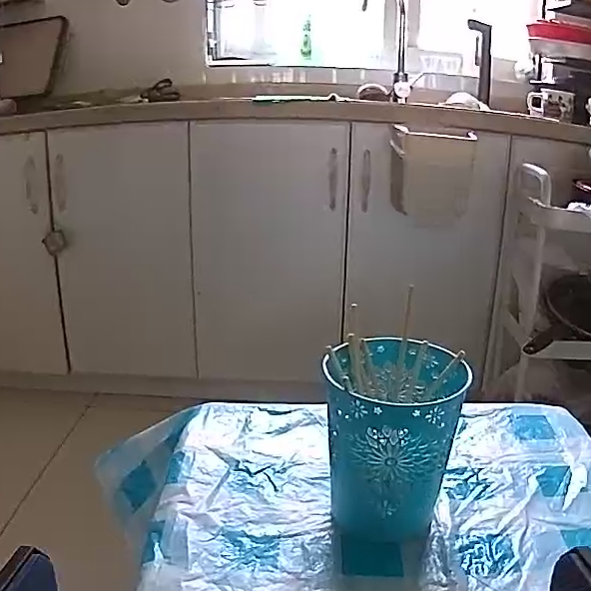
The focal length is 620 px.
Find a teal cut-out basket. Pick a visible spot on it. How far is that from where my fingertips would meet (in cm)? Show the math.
Where the fingertips would meet: at (298, 540), depth ≈ 13.1 cm
Teal cut-out basket: at (389, 449), depth ≈ 51.2 cm
Forward = object depth − fingertip depth = 51.2 − 13.1 = 38.1 cm
Right of the fingertips ≈ 7.6 cm
Down from the fingertips ≈ 2.3 cm
Distance = √(forward² + right² + down²) = √(38.1² + 7.6² + 2.3²) = 38.9 cm
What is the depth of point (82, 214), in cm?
144.1
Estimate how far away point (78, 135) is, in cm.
134.8
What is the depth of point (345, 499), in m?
0.568
